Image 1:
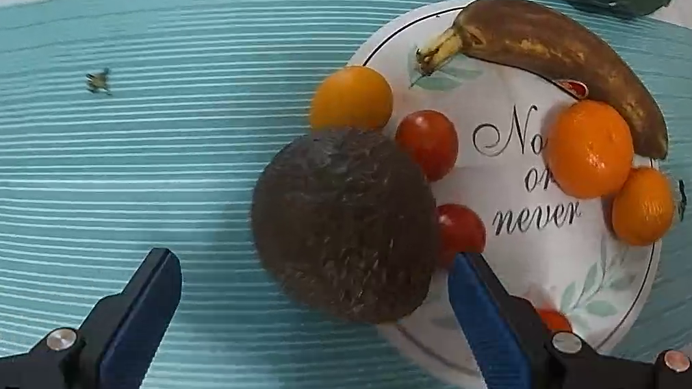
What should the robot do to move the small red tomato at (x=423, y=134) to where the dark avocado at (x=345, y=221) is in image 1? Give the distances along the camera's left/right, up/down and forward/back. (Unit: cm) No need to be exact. left: 4 cm, down: 2 cm, back: 5 cm
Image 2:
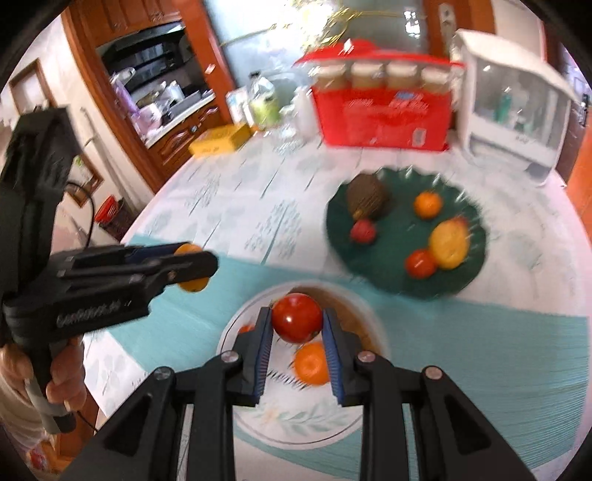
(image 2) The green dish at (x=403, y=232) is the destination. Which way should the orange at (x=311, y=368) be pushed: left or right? right
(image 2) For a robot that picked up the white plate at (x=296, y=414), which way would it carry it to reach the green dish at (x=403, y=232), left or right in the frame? right
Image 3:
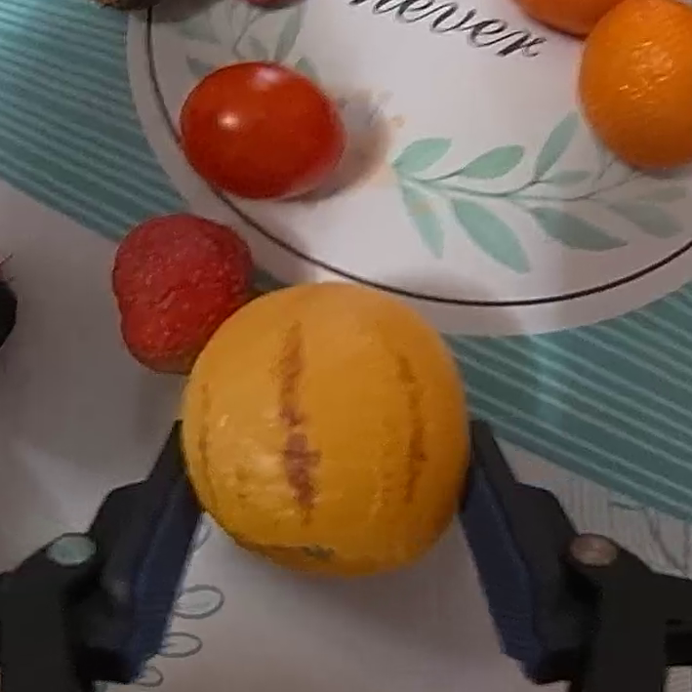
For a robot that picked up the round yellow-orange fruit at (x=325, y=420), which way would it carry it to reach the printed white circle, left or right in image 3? right
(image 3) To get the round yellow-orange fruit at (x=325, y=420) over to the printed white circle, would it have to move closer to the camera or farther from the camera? farther
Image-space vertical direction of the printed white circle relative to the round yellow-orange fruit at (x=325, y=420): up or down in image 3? up
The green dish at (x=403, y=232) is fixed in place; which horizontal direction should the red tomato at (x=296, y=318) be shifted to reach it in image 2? right
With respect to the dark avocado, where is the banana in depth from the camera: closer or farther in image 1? farther
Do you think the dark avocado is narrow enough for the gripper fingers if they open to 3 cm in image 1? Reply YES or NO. NO
